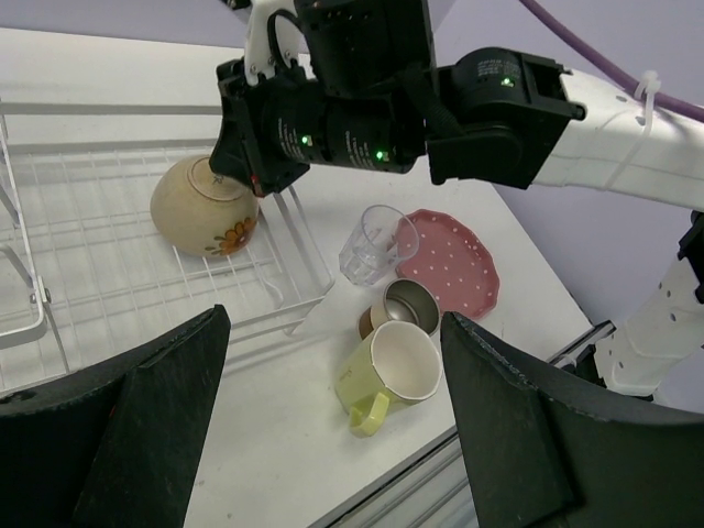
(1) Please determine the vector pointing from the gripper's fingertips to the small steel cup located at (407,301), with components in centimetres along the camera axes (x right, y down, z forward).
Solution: (7.9, 2.7, 40.3)
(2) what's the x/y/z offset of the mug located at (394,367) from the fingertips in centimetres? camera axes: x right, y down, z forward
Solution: (5.3, 9.1, 31.5)
